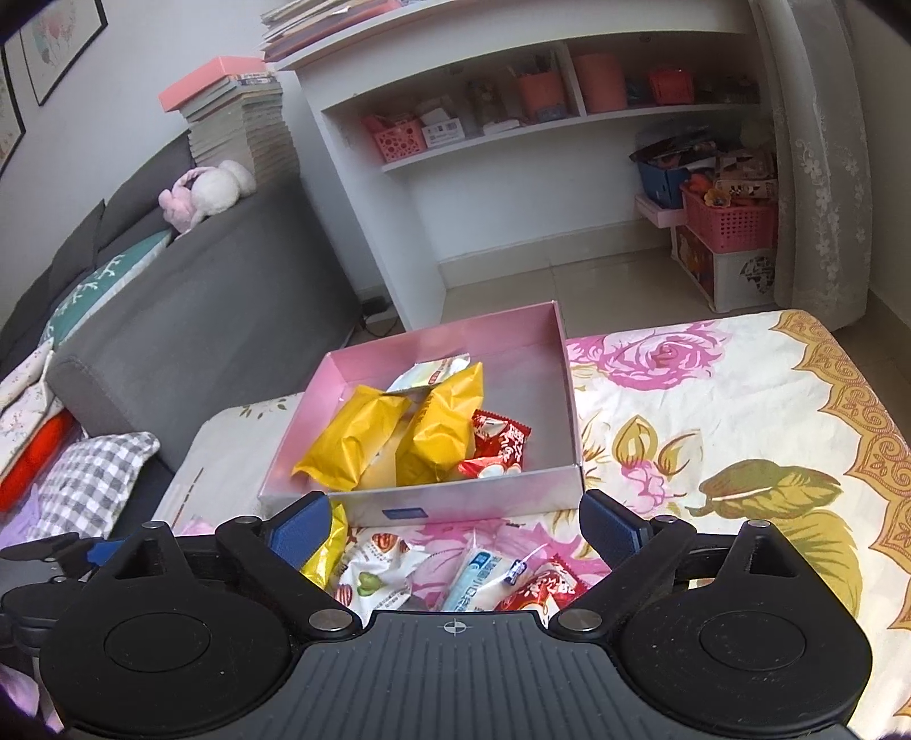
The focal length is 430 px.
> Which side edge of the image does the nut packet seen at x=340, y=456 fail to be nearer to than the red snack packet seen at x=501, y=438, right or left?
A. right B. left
A
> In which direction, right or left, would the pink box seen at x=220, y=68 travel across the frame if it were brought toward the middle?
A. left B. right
B
